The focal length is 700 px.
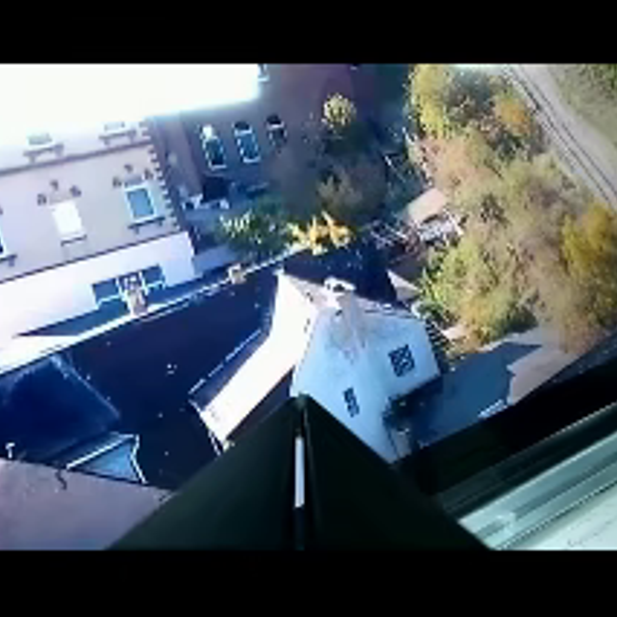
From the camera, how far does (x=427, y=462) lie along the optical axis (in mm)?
495

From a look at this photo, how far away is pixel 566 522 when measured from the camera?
54.5cm

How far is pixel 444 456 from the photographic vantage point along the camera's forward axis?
0.50 meters

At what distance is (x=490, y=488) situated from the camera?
1.704 ft

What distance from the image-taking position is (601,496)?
565 mm

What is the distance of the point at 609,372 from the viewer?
58.1cm

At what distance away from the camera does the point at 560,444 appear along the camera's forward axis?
1.812 feet

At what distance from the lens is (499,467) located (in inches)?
20.63

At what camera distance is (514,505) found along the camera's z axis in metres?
0.53
